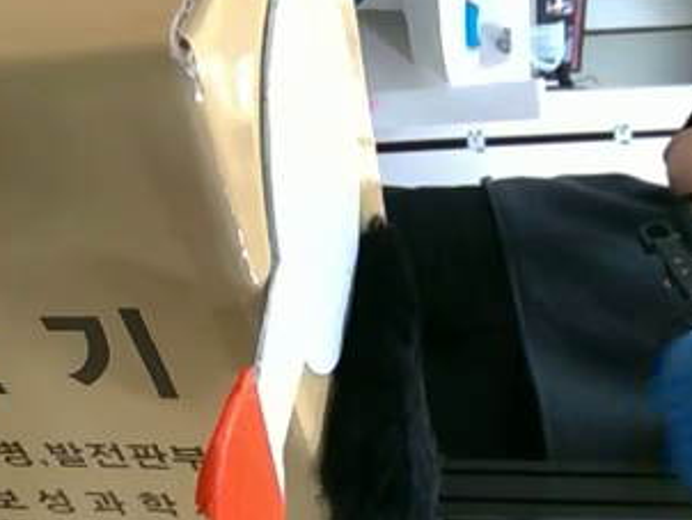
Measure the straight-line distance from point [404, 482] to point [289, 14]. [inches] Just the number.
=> 3.4
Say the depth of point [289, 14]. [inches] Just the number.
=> 5.0
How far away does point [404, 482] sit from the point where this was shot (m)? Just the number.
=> 0.167
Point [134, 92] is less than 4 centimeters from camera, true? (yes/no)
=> No
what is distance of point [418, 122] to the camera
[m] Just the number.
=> 2.299
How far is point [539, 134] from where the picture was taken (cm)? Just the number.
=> 189.1
